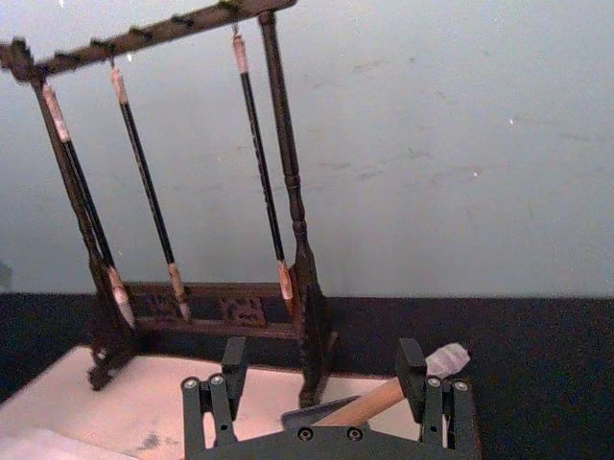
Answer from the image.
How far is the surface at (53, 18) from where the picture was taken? About 19.9 inches.
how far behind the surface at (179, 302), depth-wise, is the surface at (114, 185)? About 7.8 inches.
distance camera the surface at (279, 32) About 16.6 inches.
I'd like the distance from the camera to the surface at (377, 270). About 19.6 inches.
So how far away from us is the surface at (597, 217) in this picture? About 15.5 inches.
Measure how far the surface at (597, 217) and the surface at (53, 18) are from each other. About 28.0 inches.
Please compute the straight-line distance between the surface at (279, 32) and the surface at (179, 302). About 12.4 inches.
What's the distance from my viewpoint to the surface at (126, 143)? About 21.4 inches.
